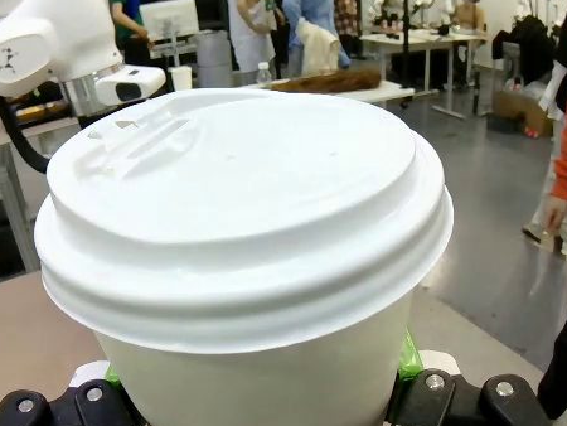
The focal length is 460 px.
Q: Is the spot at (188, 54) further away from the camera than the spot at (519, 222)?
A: Yes.
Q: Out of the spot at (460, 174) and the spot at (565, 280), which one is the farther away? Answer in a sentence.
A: Seen from the camera, of the spot at (460, 174) and the spot at (565, 280) the further one is the spot at (460, 174).
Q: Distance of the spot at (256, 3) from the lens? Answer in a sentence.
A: The distance between the lens and the spot at (256, 3) is 2.92 m.
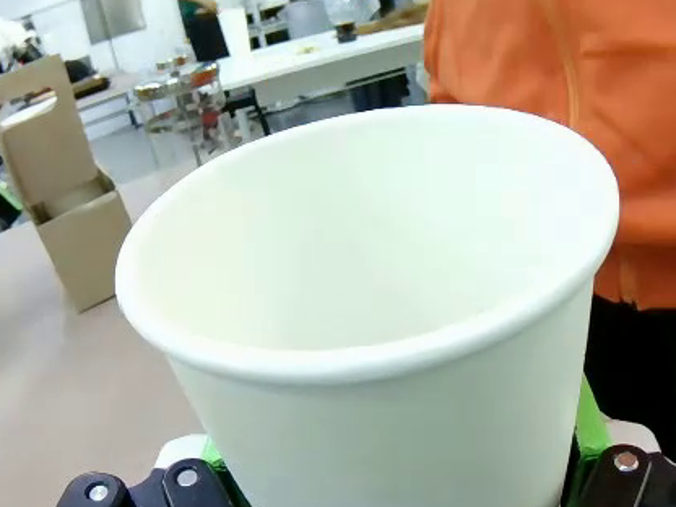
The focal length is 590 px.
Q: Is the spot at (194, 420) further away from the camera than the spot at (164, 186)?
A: No.
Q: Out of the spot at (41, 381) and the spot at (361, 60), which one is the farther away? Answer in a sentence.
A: Seen from the camera, of the spot at (41, 381) and the spot at (361, 60) the further one is the spot at (361, 60).
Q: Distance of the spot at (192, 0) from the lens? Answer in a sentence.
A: The distance between the lens and the spot at (192, 0) is 3.89 m.
